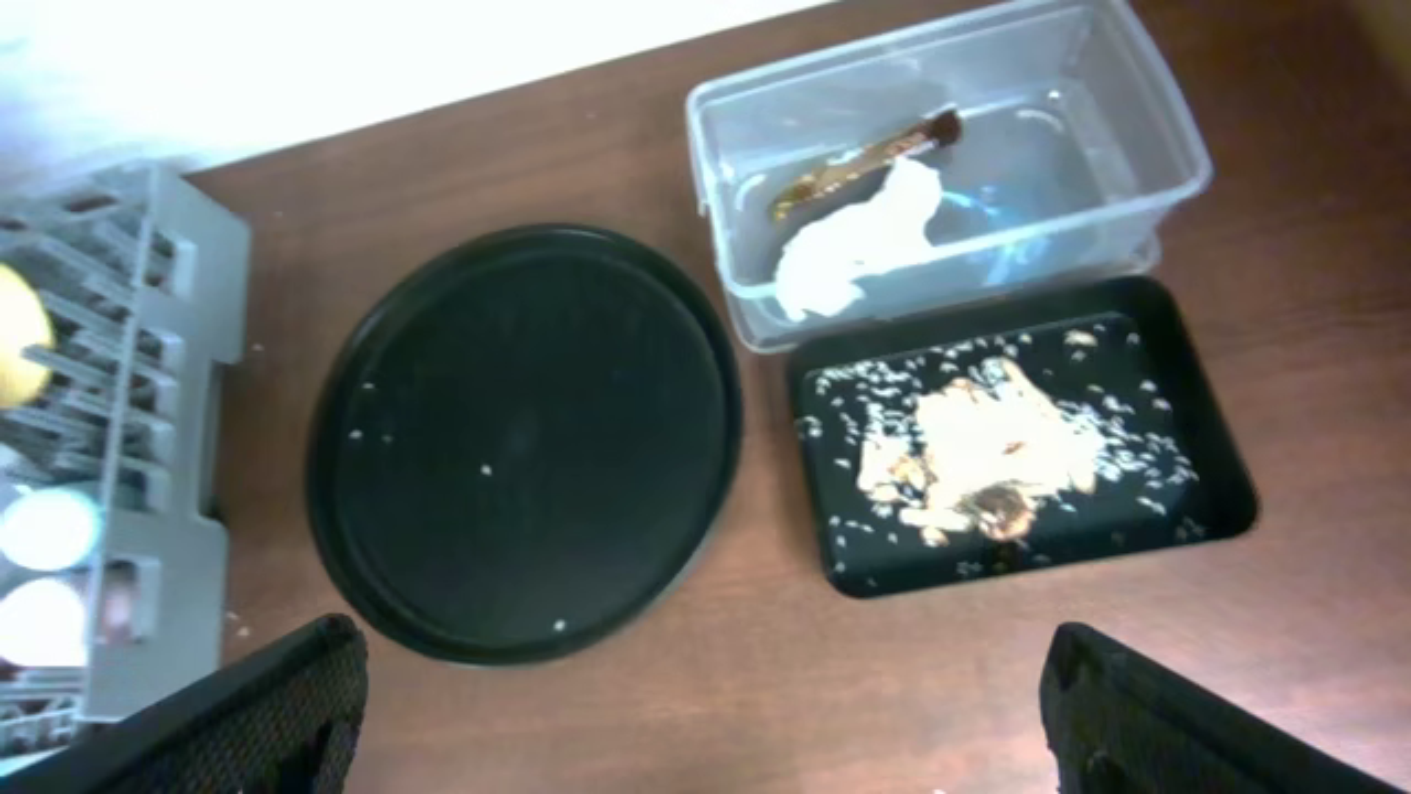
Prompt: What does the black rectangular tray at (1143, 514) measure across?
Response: 19.0cm

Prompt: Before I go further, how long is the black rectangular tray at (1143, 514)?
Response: 27.4cm

